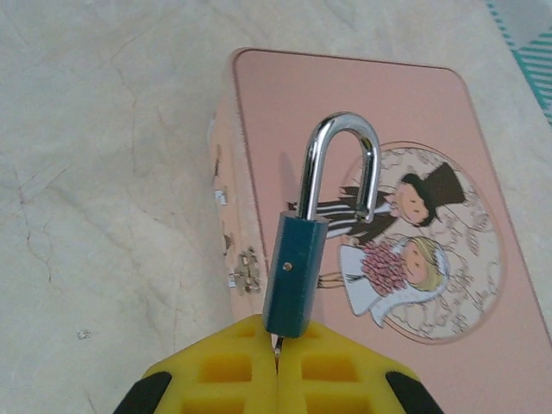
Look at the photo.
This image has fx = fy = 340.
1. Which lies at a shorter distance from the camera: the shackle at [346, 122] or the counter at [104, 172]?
That would be the shackle.
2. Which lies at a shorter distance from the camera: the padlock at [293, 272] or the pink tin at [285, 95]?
That would be the padlock.
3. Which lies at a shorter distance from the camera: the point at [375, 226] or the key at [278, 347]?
That would be the key at [278, 347].
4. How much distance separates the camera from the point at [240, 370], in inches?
About 2.8 inches from the camera.
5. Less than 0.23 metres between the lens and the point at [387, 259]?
yep
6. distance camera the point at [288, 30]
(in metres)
Somewhere near 0.314 metres.
